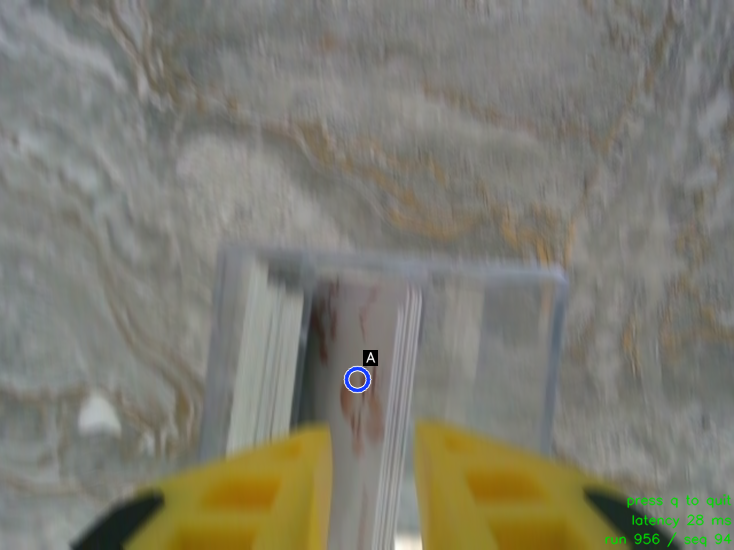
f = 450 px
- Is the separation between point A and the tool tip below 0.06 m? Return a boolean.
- True
